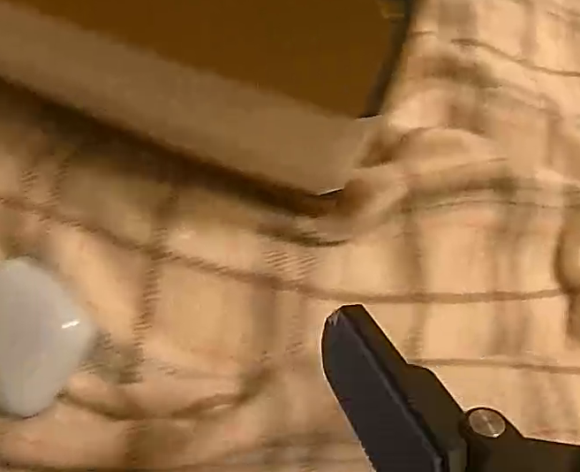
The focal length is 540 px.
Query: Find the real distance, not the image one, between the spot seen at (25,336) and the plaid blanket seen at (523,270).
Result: 8.1in
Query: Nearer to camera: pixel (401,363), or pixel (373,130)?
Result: pixel (401,363)
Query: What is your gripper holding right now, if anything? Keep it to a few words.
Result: Nothing visible.
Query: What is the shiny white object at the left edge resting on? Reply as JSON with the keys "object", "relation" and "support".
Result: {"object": "shiny white object", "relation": "on", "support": "plaid cloth"}
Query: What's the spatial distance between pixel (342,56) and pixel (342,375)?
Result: 3.4in
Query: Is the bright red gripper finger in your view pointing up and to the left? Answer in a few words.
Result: Yes, but it's black, not red.
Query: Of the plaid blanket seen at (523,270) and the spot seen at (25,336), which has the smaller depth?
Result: the spot seen at (25,336)
